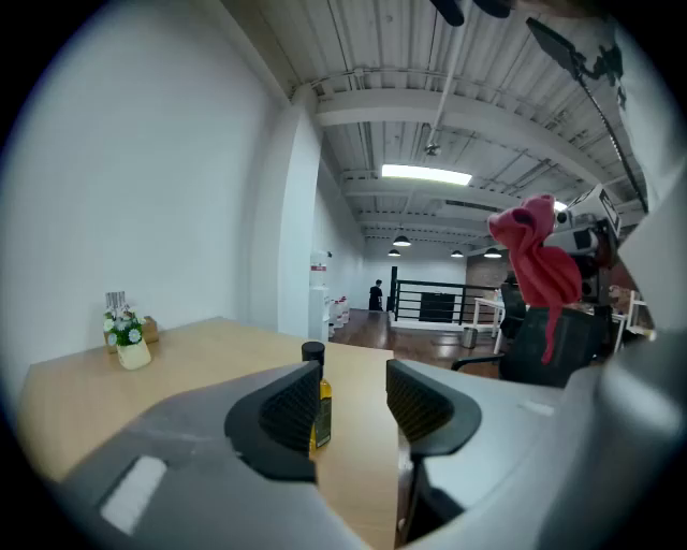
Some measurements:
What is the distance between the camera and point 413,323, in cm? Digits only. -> 308.8
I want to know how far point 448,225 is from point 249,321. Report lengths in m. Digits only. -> 5.092
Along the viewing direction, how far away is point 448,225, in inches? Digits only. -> 162.1
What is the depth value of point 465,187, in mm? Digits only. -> 2586
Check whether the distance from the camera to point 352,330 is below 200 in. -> yes
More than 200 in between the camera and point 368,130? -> no
